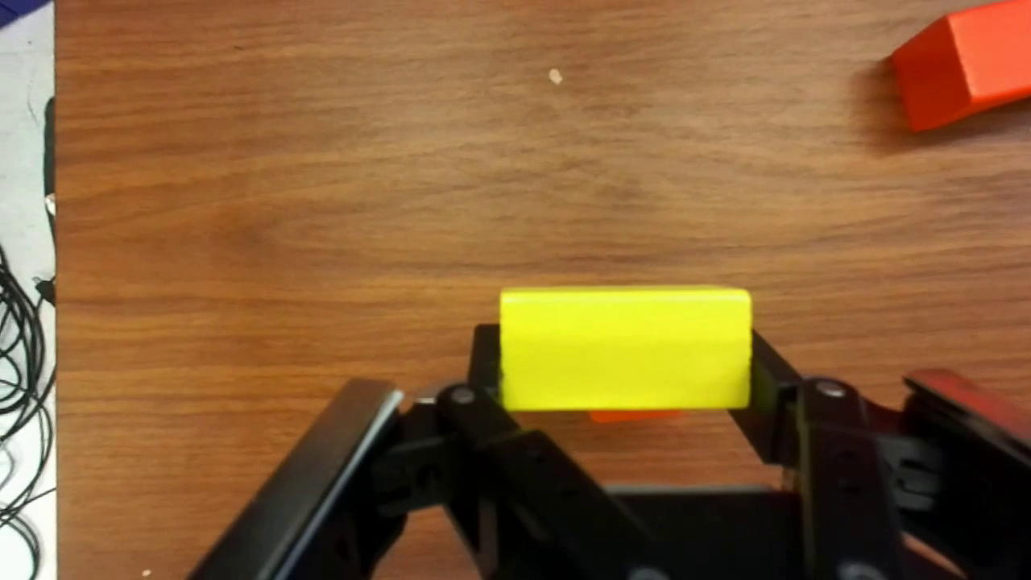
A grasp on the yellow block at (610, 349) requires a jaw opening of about 3.0 centimeters.
